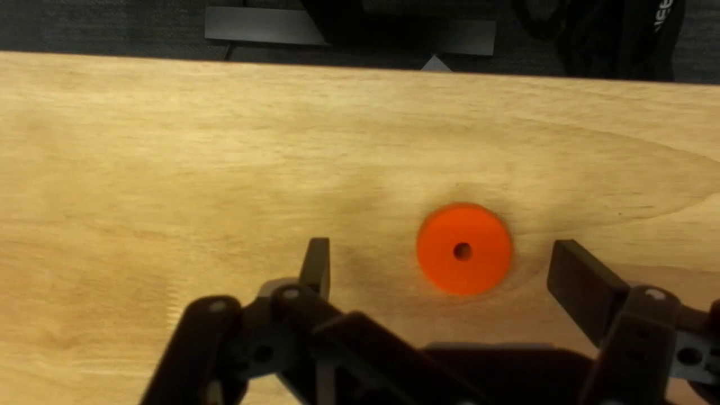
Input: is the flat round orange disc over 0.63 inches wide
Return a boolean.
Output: true
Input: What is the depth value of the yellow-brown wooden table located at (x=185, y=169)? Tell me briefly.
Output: The camera is 7.1 inches from the yellow-brown wooden table.
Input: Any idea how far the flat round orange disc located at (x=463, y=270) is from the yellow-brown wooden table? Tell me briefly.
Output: It comes to 4.9 inches.
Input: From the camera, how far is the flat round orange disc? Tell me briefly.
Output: I'd say 6.5 inches.
